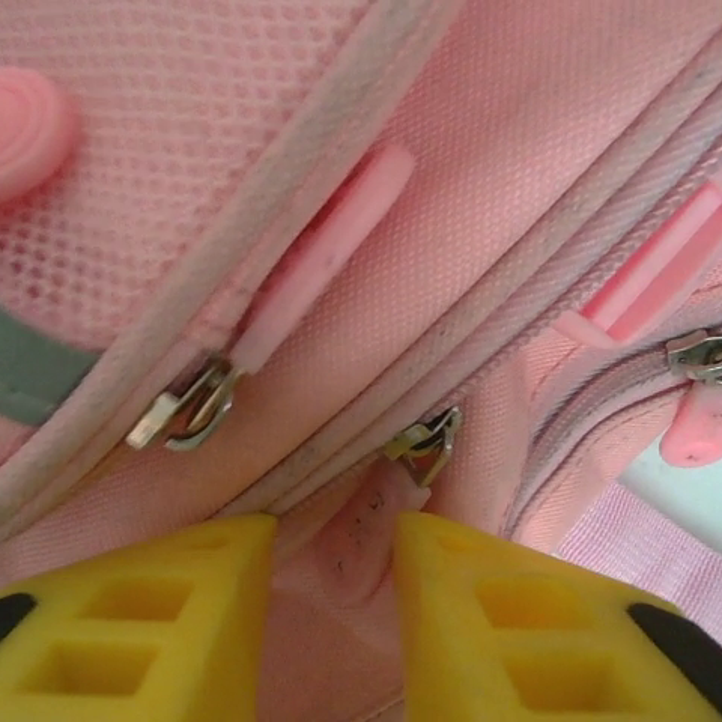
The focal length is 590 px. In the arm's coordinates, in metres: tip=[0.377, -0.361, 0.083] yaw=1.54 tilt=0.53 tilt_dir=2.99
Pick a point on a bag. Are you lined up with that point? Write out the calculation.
Bag: at (494, 256)
Going straight down, the gripper lands at: (330, 540)
Offset right in the picture ~ 0.018 m
Offset up in the picture ~ 0.043 m
Picture right, in the arm's axes = (cos(yaw), sin(yaw)) = (cos(1.54), sin(1.54)) = (0.031, 1.000)
Picture up, in the arm's axes = (-sin(yaw), cos(yaw)) = (-1.000, 0.031)
Move = offset right * picture right + offset up * picture up = 0.018 * (0.031, 1.000) + 0.043 * (-1.000, 0.031) = (-0.042, 0.019) m
Goal = tip + move = (0.377, -0.361) + (-0.042, 0.019) = (0.335, -0.342) m
Length of the move = sqrt((-0.042)**2 + 0.019**2) = 0.046 m
Lined up (within 0.02 m)? 0.046 >= 0.02, so no
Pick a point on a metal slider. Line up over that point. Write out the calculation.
Metal slider: at (427, 441)
Going straight down, the gripper lands at: (330, 540)
Offset right in the picture ~ 0.014 m
Offset up in the picture ~ 0.017 m
Picture right, in the arm's axes = (cos(yaw), sin(yaw)) = (cos(1.54), sin(1.54)) = (0.031, 1.000)
Picture up, in the arm's axes = (-sin(yaw), cos(yaw)) = (-1.000, 0.031)
Move = offset right * picture right + offset up * picture up = 0.014 * (0.031, 1.000) + 0.017 * (-1.000, 0.031) = (-0.017, 0.015) m
Goal = tip + move = (0.377, -0.361) + (-0.017, 0.015) = (0.360, -0.346) m
Length of the move = sqrt((-0.017)**2 + 0.015**2) = 0.023 m
Lined up already (within 0.02 m)? 0.023 >= 0.02, so no
